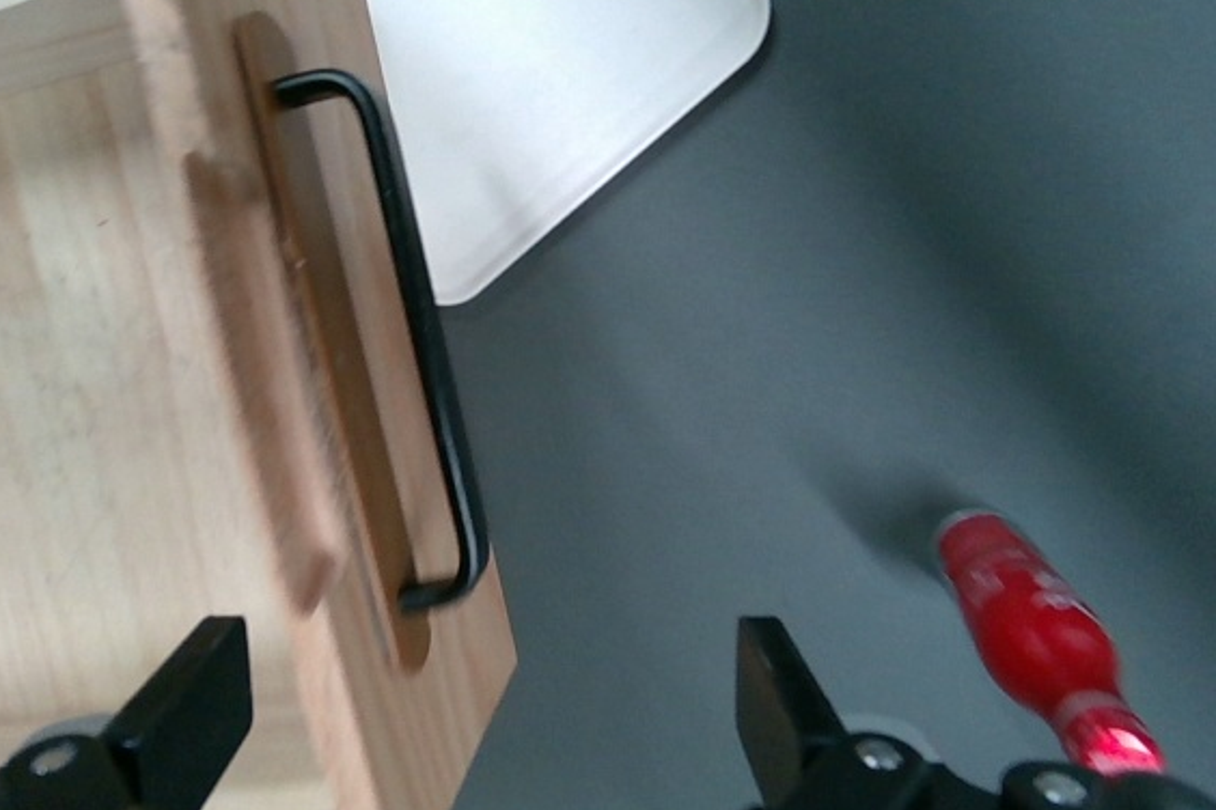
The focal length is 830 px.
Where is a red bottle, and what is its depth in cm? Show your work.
Position in the image: (1031, 638)
Opposite edges: (1003, 688), (1091, 612)
Size in the image = √((1091 - 1003)² + (688 - 612)²) = 116 px
Actual size ≈ 4.9 cm
Depth = focal length · actual size / size in the image = 830 · 4.9 / 116 = 35.1 cm
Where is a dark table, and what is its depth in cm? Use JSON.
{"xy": [872, 242], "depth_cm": 46.1}
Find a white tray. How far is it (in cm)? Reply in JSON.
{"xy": [529, 24], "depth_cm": 48.5}
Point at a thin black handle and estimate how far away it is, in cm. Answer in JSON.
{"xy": [427, 334], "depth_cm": 24.7}
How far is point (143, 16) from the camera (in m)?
0.212
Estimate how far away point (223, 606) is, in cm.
34.5
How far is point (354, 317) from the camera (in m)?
0.265
